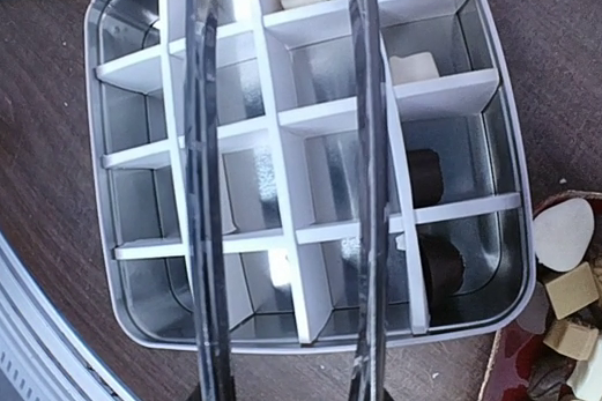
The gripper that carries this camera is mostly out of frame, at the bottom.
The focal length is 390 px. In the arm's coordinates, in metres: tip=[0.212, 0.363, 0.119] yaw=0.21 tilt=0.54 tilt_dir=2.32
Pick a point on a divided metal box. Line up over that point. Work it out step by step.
Divided metal box: pixel (314, 253)
Where the gripper would land: (349, 297)
Offset right in the picture: about -0.012 m
Offset up in the picture: about 0.026 m
Picture right, in the arm's axes = (cos(yaw), sin(yaw)) = (cos(0.21), sin(0.21)) = (0.978, 0.208)
Picture up, in the arm's axes = (-sin(yaw), cos(yaw)) = (-0.208, 0.978)
Move = offset right * picture right + offset up * picture up = -0.012 * (0.978, 0.208) + 0.026 * (-0.208, 0.978) = (-0.017, 0.023) m
Target = tip + move = (0.212, 0.363) + (-0.017, 0.023) = (0.195, 0.386) m
Distance to move = sqrt((-0.017)^2 + 0.023^2) = 0.029 m
Lined up already (within 0.02 m)? 0.029 >= 0.02, so no
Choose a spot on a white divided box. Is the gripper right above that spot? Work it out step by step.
White divided box: pixel (262, 39)
Where the gripper would land: (349, 297)
Offset right in the picture: about -0.024 m
Offset up in the picture: about 0.113 m
Picture right, in the arm's axes = (cos(yaw), sin(yaw)) = (cos(0.21), sin(0.21)) = (0.978, 0.208)
Picture up, in the arm's axes = (-sin(yaw), cos(yaw)) = (-0.208, 0.978)
Move = offset right * picture right + offset up * picture up = -0.024 * (0.978, 0.208) + 0.113 * (-0.208, 0.978) = (-0.047, 0.106) m
Target = tip + move = (0.212, 0.363) + (-0.047, 0.106) = (0.165, 0.469) m
Distance to move = sqrt((-0.047)^2 + 0.106^2) = 0.116 m
Lined up (within 0.02 m)? 0.116 >= 0.02, so no
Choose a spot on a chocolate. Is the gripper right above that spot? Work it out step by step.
Chocolate: pixel (550, 371)
Where the gripper would land: (349, 297)
Offset right in the picture: about 0.103 m
Offset up in the picture: about -0.037 m
Picture right, in the arm's axes = (cos(yaw), sin(yaw)) = (cos(0.21), sin(0.21)) = (0.978, 0.208)
Picture up, in the arm's axes = (-sin(yaw), cos(yaw)) = (-0.208, 0.978)
Move = offset right * picture right + offset up * picture up = 0.103 * (0.978, 0.208) + (-0.037) * (-0.208, 0.978) = (0.108, -0.015) m
Target = tip + move = (0.212, 0.363) + (0.108, -0.015) = (0.320, 0.348) m
Distance to move = sqrt(0.108^2 + (-0.015)^2) = 0.109 m
Lined up (within 0.02 m)? 0.109 >= 0.02, so no
